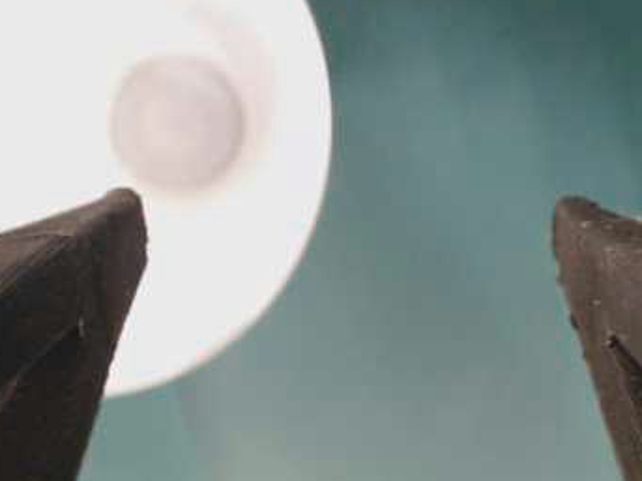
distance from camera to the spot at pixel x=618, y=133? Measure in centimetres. around 24.8 cm
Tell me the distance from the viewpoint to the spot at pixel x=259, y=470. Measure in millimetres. around 261 mm
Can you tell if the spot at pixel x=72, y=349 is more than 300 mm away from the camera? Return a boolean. false
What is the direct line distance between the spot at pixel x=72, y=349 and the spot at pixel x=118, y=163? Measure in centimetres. around 12.5 cm
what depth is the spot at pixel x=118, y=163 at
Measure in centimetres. around 25.6 cm
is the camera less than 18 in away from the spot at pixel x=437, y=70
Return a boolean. true
